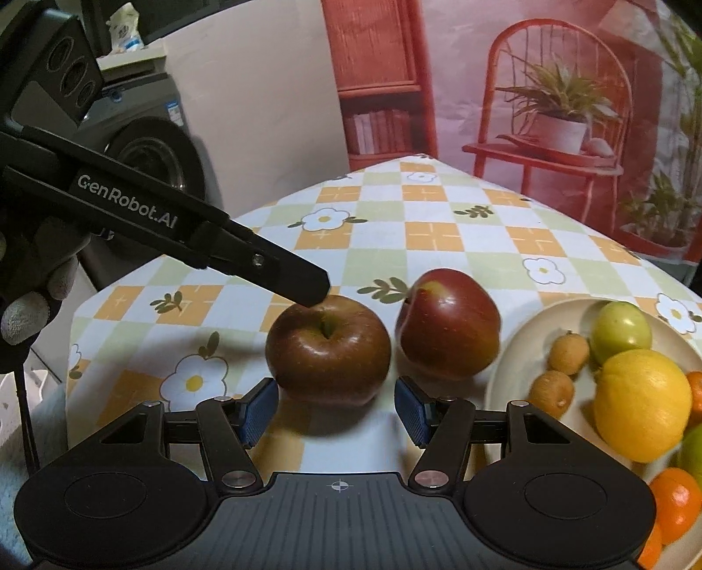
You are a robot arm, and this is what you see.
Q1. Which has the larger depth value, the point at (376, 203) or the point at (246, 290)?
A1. The point at (376, 203).

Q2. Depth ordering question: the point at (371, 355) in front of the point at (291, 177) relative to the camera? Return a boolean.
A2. True

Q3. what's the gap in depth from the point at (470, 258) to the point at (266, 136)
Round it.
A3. 75 centimeters.

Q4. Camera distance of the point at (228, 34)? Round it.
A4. 77 centimeters.

